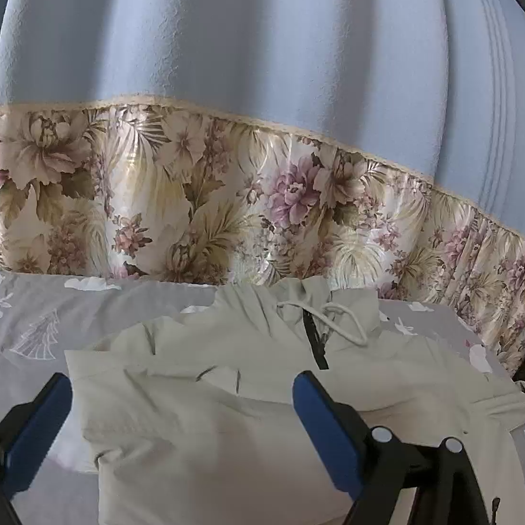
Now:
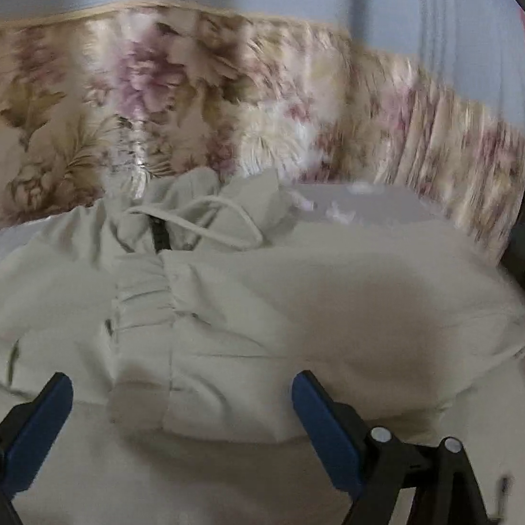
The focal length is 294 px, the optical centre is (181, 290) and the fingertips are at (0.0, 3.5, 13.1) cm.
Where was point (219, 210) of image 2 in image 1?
[342, 314]
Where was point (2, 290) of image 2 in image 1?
[201, 336]
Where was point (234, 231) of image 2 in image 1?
[352, 332]
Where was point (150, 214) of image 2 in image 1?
[305, 309]
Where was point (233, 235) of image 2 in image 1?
[351, 334]
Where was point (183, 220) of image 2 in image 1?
[324, 318]
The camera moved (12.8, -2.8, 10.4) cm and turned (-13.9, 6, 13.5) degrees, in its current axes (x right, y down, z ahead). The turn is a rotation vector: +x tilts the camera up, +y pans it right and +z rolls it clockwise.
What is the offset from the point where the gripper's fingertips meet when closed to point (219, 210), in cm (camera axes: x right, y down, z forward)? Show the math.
In image 1: (342, 314)
Lens distortion: too large to triangulate
Depth by eye ≈ 23.9 cm
Right of the camera ≈ 3.2 cm
Down from the camera ≈ -6.8 cm
Offset = (right, down, depth) - fingertips = (3.2, -6.8, 23.9) - (0.0, 3.5, 13.1) = (3.2, -10.3, 10.8) cm
Between the fingers? no
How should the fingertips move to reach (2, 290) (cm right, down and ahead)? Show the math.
In image 1: (201, 336)
Lens distortion: too large to triangulate
Depth by eye ≈ 19.5 cm
Right of the camera ≈ -13.7 cm
Down from the camera ≈ 0.0 cm
Offset = (right, down, depth) - fingertips = (-13.7, 0.0, 19.5) - (0.0, 3.5, 13.1) = (-13.7, -3.5, 6.4) cm
Between the fingers? no
